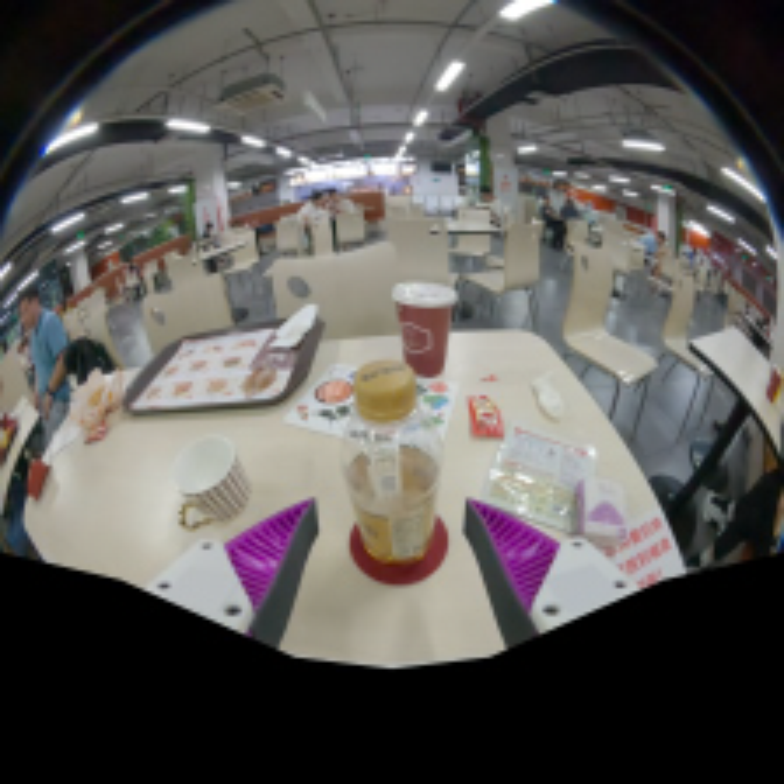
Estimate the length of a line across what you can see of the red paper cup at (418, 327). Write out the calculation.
Actual span: about 6.7 cm
Opposite edges: (399, 325), (447, 332)
Apparent span = sqrt((447 - 399)^2 + (332 - 325)^2) = 49 px
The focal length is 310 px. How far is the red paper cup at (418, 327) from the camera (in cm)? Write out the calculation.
Distance = focal length * actual span / apparent span = 310 * 6.7 / 49 = 42.4 cm
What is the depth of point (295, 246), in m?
3.319
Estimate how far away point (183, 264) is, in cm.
177.1
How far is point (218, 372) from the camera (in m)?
0.501
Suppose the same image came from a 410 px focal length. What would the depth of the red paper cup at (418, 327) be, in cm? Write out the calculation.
Distance = focal length * actual span / apparent span = 410 * 6.7 / 49 = 56.1 cm
